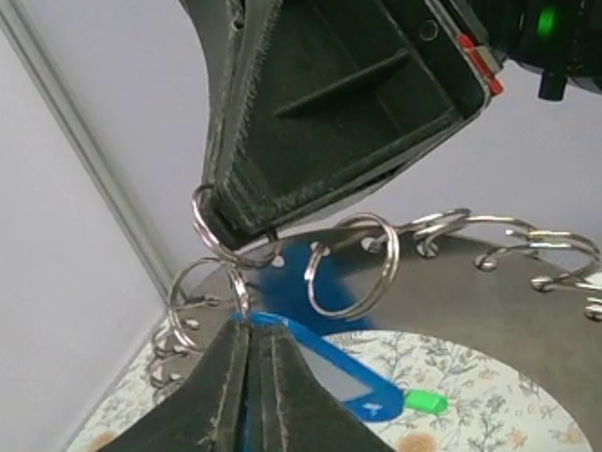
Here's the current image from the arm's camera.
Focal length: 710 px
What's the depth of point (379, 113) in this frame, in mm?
I'd say 194 mm.
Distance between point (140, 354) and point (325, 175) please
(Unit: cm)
Straight line: 89 cm.
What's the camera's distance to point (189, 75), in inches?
Approximately 35 in.
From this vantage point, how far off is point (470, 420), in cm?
It's about 65 cm away.
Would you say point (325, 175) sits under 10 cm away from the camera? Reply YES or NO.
NO
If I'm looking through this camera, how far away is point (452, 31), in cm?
Roughly 20 cm.
